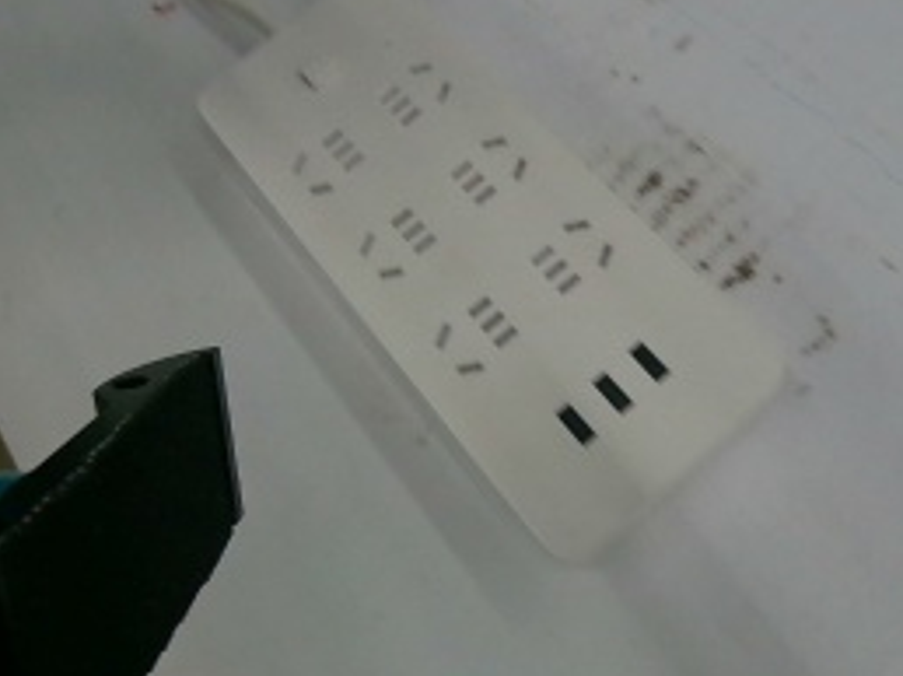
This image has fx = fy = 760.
From this photo, how wide is the strip?
~3.4 in
